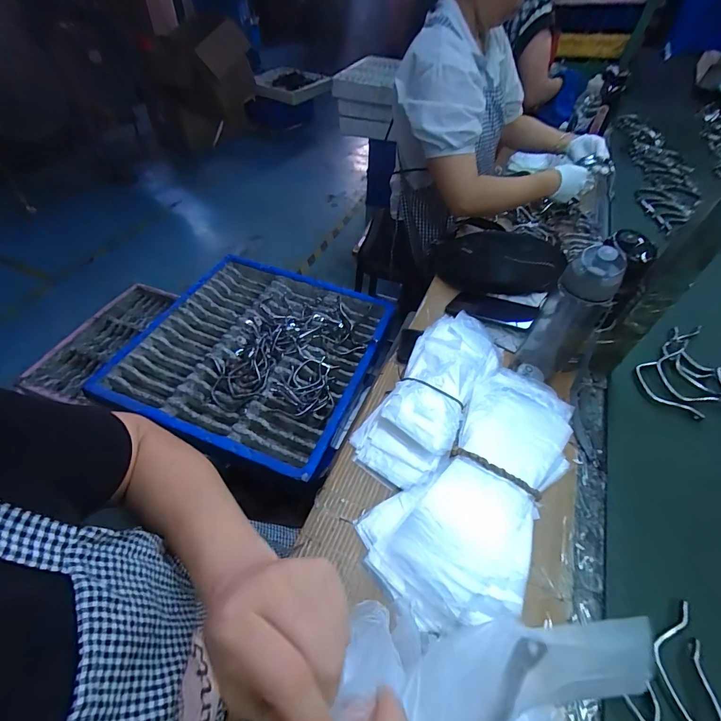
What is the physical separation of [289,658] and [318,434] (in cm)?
62.4

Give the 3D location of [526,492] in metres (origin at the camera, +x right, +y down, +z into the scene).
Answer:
(0.204, 0.162, 0.455)

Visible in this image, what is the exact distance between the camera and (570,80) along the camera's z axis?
122.8cm

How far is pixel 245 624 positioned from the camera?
0.585 ft

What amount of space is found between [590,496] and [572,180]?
684mm

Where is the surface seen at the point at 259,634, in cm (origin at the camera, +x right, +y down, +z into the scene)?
(-4.8, 13.0, 17.5)

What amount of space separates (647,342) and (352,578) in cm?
64.4

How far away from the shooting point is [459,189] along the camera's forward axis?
780 mm

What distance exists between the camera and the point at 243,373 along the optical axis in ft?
2.870

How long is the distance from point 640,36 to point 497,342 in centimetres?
153.6

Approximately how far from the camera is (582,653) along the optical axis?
0.226m

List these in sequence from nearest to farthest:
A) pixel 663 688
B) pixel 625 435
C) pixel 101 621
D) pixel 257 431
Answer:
pixel 101 621
pixel 663 688
pixel 625 435
pixel 257 431

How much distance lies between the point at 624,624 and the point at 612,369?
1.628 feet

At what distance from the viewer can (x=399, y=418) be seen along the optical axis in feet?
1.656

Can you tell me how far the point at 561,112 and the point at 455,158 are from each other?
3.102 feet

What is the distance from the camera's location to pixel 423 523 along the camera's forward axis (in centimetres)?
43.7

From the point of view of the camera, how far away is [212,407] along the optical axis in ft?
2.738

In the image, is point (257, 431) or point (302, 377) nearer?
point (257, 431)

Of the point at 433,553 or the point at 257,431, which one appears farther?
the point at 257,431

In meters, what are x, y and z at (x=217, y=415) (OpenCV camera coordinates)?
(-0.323, 0.124, 0.833)

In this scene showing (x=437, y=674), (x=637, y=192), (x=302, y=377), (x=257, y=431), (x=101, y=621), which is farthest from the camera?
(x=637, y=192)

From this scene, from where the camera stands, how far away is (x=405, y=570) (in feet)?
1.375

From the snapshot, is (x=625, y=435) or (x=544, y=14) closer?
(x=625, y=435)
